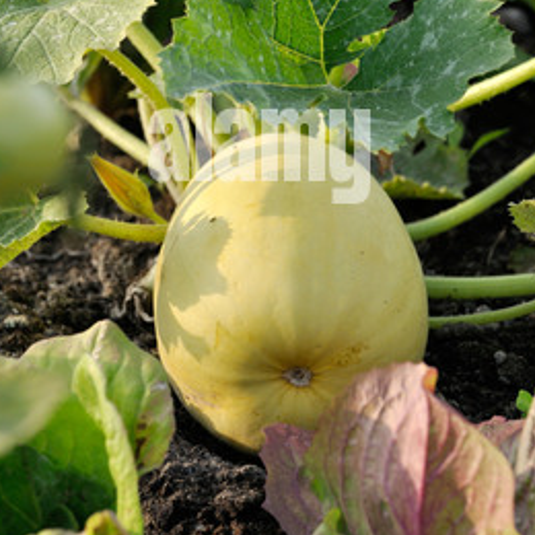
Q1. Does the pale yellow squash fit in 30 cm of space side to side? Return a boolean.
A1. true

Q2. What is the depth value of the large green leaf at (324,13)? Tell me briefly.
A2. Estimated at 120.2 cm.

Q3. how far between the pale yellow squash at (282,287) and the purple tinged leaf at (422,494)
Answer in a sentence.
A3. It's about 17.4 cm.

